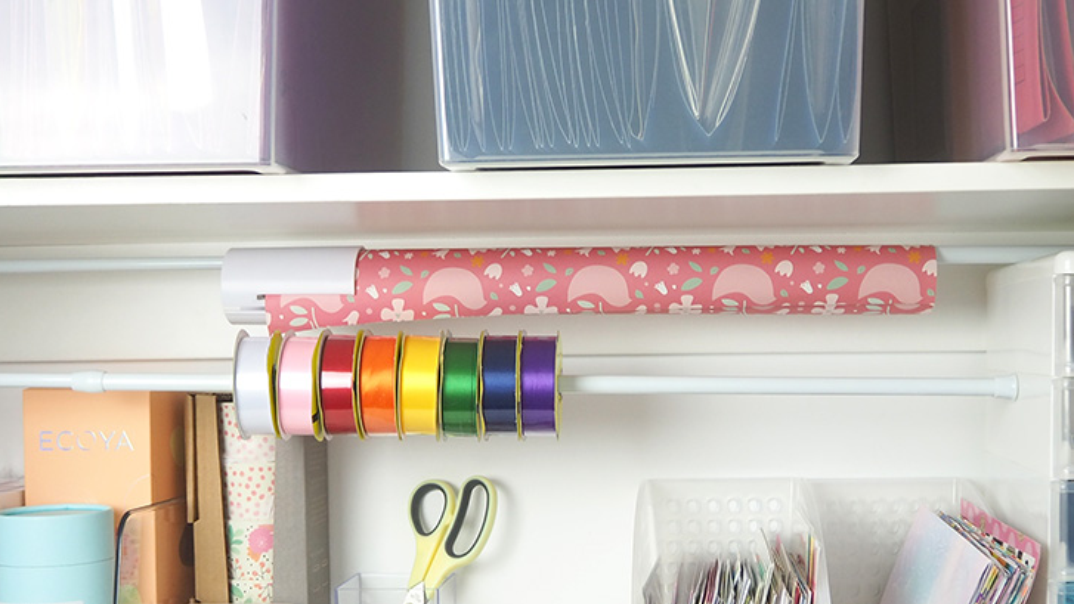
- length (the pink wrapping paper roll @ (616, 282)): 20.1 inches.
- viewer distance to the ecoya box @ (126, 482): 40.5 inches.
